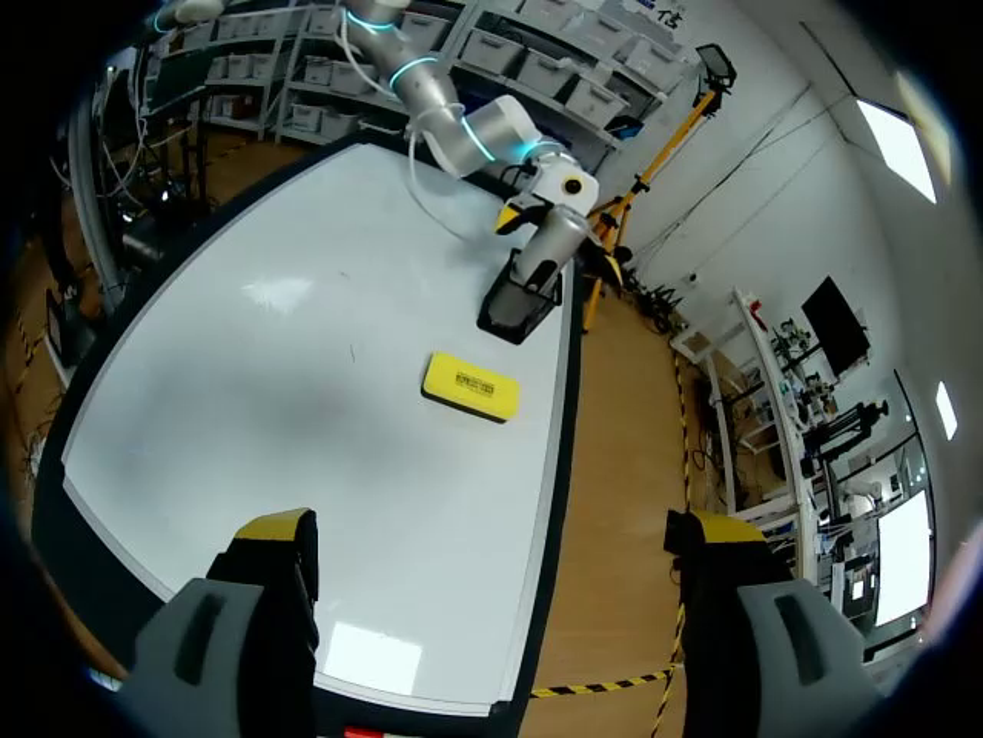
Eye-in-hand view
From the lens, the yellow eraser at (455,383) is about 35.0 cm away.
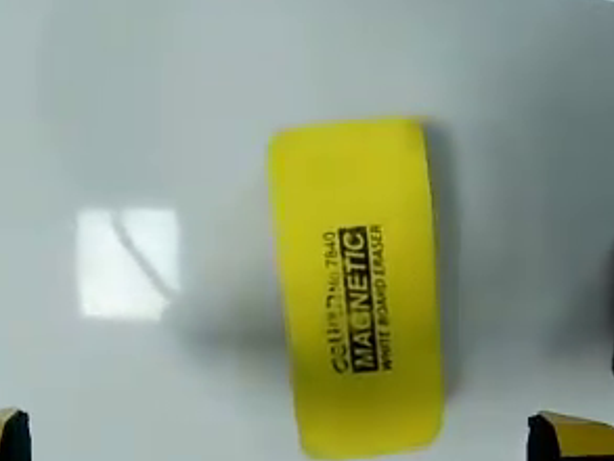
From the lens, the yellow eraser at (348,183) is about 13.0 cm away.
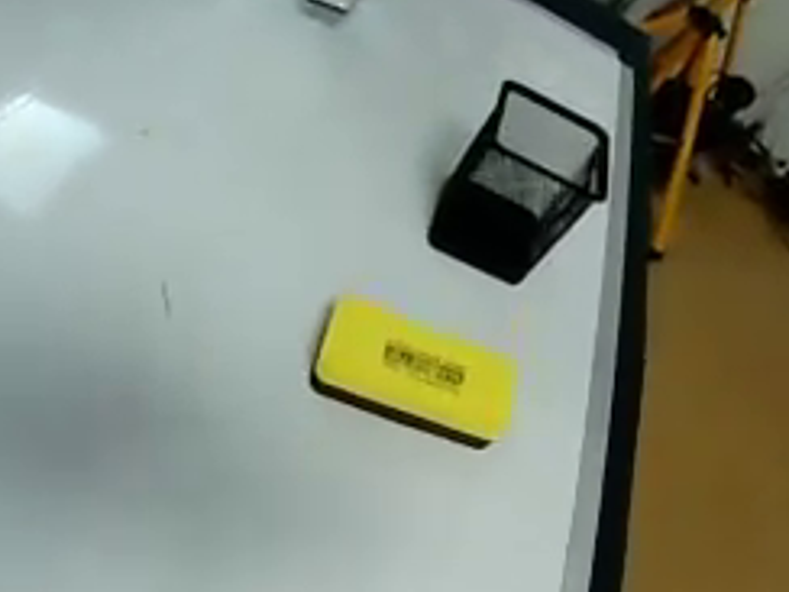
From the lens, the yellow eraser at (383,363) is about 35.1 cm away.
